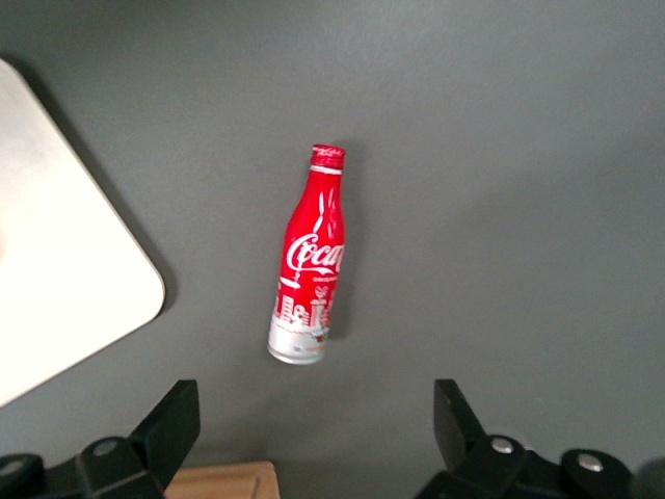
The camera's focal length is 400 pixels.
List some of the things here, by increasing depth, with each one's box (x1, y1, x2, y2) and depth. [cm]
red coca-cola bottle: [268, 145, 345, 364], 32.1 cm
white board: [0, 60, 164, 406], 37.1 cm

